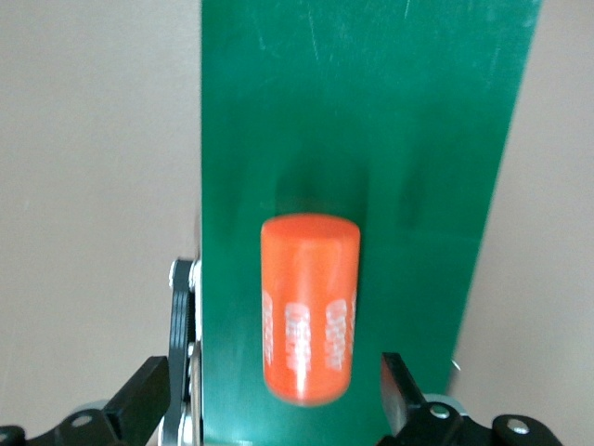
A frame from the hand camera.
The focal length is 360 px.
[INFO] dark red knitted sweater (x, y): not in frame
[INFO] orange cylinder position in the image: (309,306)
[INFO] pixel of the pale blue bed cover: not found
